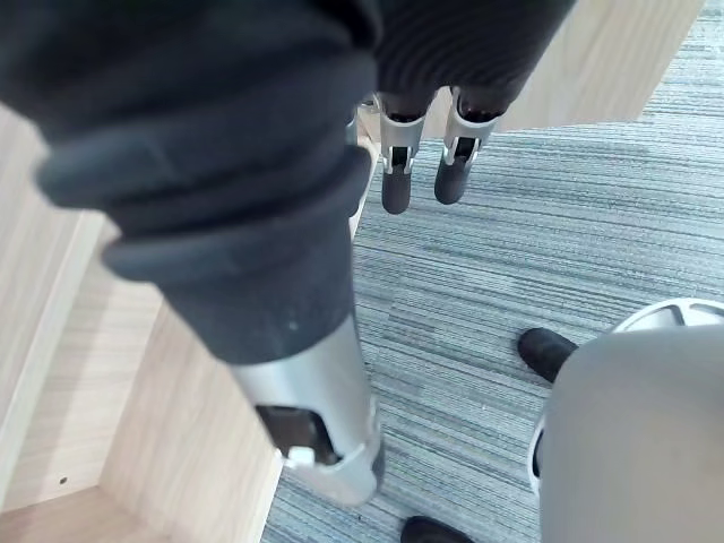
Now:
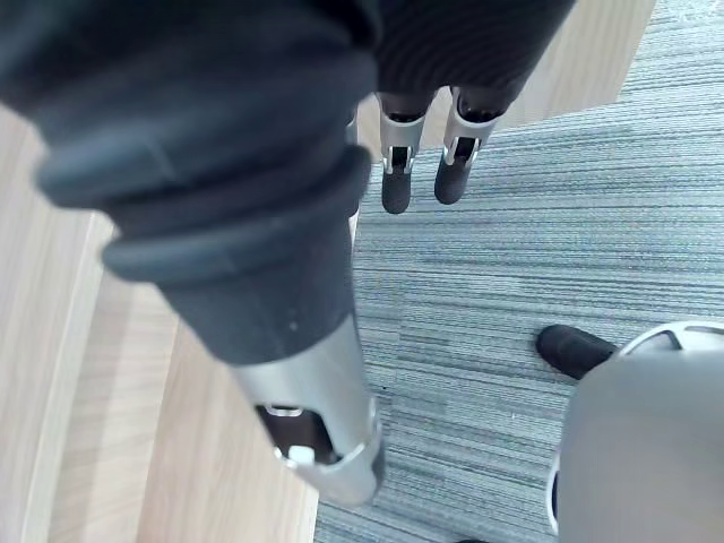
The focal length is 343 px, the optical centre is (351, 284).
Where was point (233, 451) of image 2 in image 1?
[210, 401]
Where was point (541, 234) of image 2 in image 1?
[542, 239]
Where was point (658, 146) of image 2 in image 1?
[670, 171]
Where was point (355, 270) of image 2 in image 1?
[355, 248]
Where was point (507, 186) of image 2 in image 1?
[517, 186]
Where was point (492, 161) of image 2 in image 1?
[508, 160]
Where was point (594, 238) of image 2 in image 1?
[592, 250]
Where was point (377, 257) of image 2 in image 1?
[378, 236]
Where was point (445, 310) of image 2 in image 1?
[436, 298]
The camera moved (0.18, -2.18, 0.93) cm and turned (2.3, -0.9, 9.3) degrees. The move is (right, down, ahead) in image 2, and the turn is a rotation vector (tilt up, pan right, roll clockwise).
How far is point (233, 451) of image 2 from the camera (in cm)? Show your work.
Same point in image 1: (210, 401)
Lens distortion: small
With the camera's turn undone = (210, 401) rotated by (-2.3, 0.9, -9.3) degrees = (236, 437)
Parallax in y = 437 - 451 = -14 px
Pixels from centre = 437 - 284 = 153 px
Depth = (focal length × move down - pixels from centre × move ahead) / parallax = (343 × (-2.18) - 153 × 0.93) / (-14) = (-747.74 - 142.29) / (-14) = -890.03 / (-14) = 63.6 cm
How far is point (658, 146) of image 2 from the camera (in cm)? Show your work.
Same point in image 1: (670, 171)
Lens distortion: small
With the camera's turn undone = (670, 171) rotated by (-2.3, 0.9, -9.3) degrees = (654, 134)
Parallax in y = 134 - 146 = -12 px
Pixels from centre = 134 - 284 = -150 px
Depth = (focal length × move down - pixels from centre × move ahead) / parallax = (343 × (-2.18) - (-150) × 0.93) / (-12) = (-747.74 - (-139.5)) / (-12) = -608.24 / (-12) = 50.7 cm
